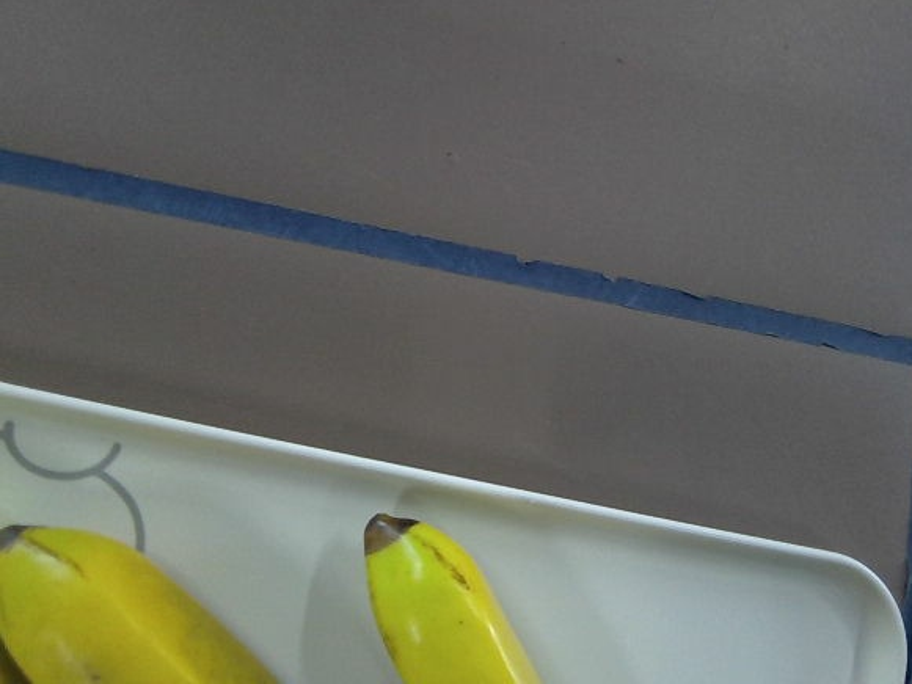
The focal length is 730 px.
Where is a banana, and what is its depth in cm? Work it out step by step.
Position in the image: (445, 628)
Opposite edges: (383, 638), (487, 583)
Apparent size = √((487 - 383)² + (638 - 583)²) = 118 px
Real size ≈ 3.2 cm
Depth = focal length · real size / apparent size = 730 · 3.2 / 118 = 19.8 cm
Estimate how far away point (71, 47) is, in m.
0.221
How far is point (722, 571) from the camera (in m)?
0.248
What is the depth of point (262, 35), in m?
0.234
